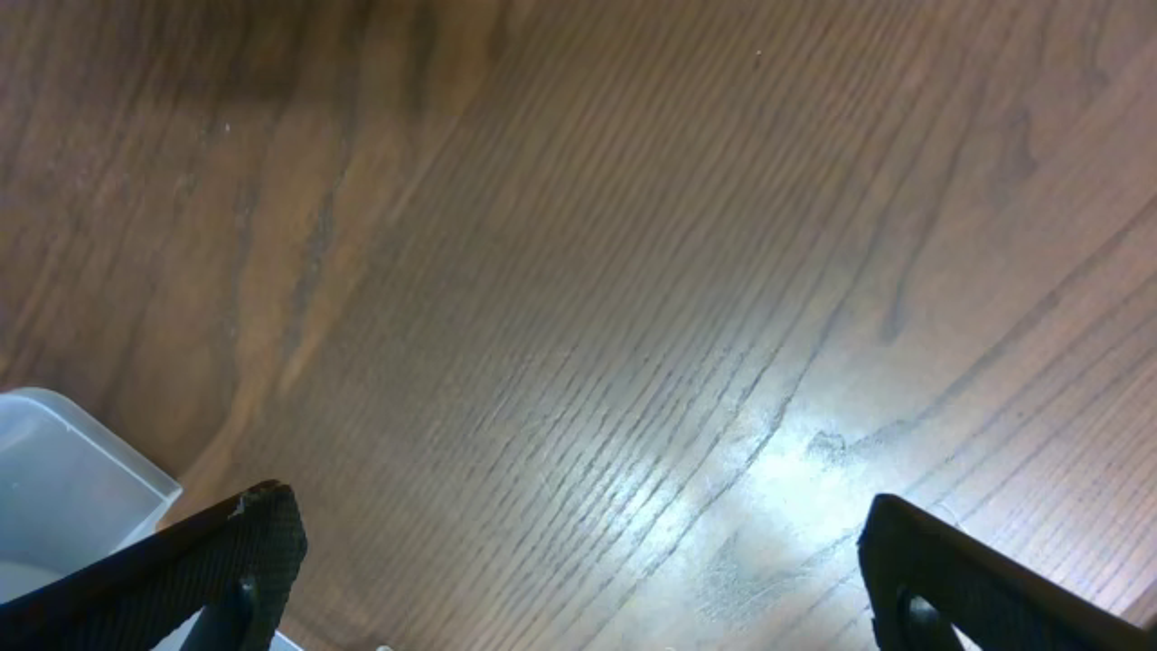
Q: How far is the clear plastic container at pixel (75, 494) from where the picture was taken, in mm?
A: 225
